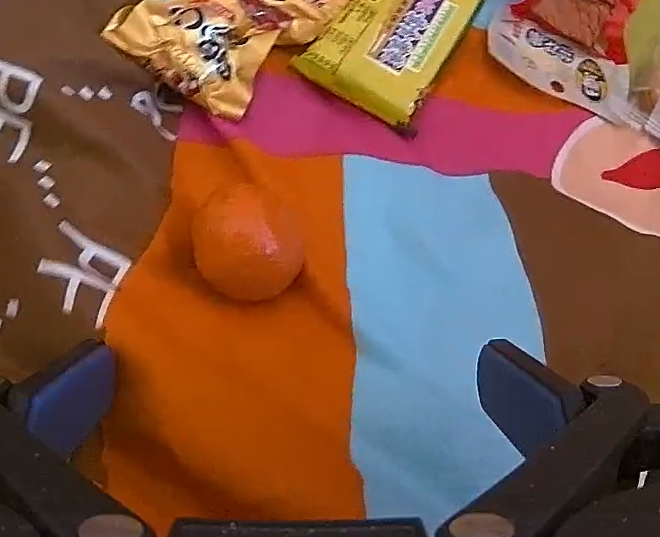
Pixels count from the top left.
The camera sees the spot at pixel x=338, y=310 at a depth of 0.19 m.
The distance from the camera to the spot at pixel x=454, y=478 comes out to 0.16 m.
Comparing the spot at pixel x=229, y=425 with the spot at pixel x=377, y=24, the object at greater depth is the spot at pixel x=377, y=24.
From the camera's viewpoint, the farther of the spot at pixel x=79, y=74 and the spot at pixel x=552, y=167 is the spot at pixel x=552, y=167.
